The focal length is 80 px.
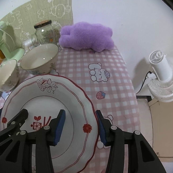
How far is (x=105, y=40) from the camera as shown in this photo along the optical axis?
274 millimetres

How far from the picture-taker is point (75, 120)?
10.3cm

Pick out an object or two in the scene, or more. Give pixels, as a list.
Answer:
- white fan [165,78]

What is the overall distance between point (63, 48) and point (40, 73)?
7.50 inches

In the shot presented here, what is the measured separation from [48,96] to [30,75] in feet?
0.59

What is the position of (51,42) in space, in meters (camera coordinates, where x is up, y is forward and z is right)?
(0.178, 0.271, -0.137)

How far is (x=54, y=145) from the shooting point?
0.06 m

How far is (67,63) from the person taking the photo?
0.879 ft

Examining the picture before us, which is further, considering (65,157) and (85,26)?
(85,26)

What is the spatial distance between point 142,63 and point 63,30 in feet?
1.75

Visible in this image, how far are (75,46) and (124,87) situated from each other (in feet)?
0.76

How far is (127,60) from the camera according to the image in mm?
467

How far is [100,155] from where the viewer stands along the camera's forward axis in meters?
0.13

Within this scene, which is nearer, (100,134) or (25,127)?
(100,134)

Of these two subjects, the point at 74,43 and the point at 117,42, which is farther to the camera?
the point at 117,42

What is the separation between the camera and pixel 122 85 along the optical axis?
0.23 meters

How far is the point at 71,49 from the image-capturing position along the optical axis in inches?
12.45

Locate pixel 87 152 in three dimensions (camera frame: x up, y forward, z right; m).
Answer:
(-0.076, 0.072, 0.003)
